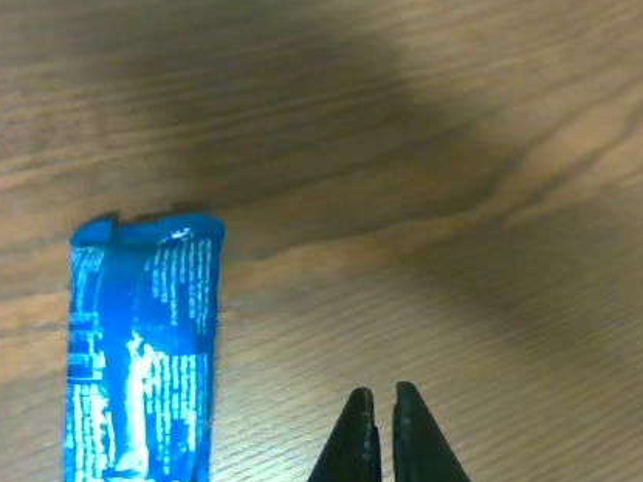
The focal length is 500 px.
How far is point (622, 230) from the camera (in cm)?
27.6
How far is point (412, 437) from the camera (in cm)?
7.1
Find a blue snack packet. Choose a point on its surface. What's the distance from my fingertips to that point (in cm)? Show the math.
Where the fingertips would meet: pixel (370, 432), depth ~ 9.5 cm
Blue snack packet: pixel (144, 265), depth ~ 18.7 cm
Forward = object depth - fingertip depth = 18.7 - 9.5 = 9.2 cm
Right of the fingertips ~ -8.5 cm
Down from the fingertips ~ -2.8 cm
Total distance = sqrt(forward**2 + right**2 + down**2) = sqrt(9.2**2 + (-8.5)**2 + (-2.8)**2) = 12.8 cm
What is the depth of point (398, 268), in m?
0.239
